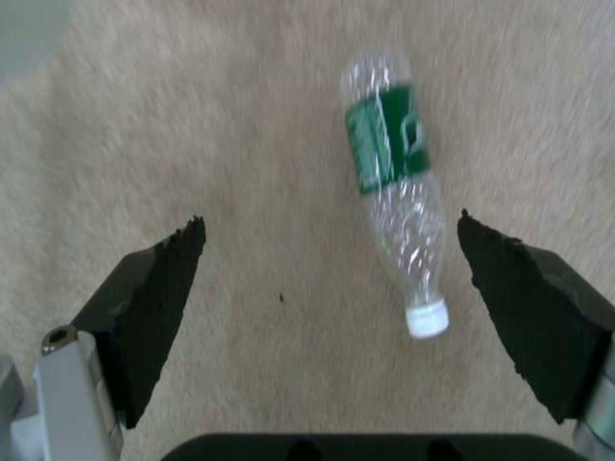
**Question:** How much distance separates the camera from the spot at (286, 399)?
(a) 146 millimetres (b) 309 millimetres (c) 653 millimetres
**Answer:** b

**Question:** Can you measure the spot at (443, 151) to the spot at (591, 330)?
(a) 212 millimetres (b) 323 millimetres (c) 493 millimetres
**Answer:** a

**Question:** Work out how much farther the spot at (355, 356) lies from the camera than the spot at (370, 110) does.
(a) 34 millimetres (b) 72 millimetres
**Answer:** b

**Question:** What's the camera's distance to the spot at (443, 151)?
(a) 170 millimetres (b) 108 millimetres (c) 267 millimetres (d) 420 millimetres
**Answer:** c

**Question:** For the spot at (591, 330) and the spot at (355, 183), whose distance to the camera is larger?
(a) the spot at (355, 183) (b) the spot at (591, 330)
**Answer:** a

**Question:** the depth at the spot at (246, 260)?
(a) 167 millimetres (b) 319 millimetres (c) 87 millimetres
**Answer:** b

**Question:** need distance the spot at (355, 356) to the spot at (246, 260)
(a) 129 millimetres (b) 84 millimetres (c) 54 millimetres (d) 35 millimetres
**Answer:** a

